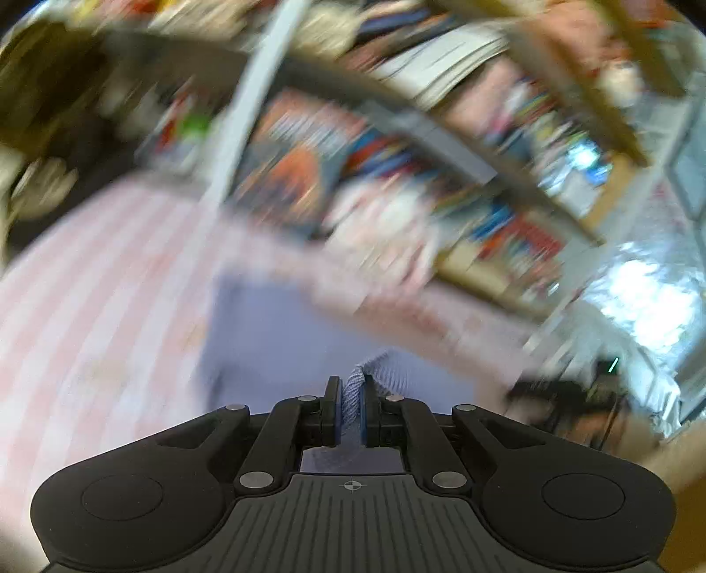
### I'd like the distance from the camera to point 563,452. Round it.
~6 cm

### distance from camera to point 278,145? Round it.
~47 cm

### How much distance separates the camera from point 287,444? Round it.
~7 cm

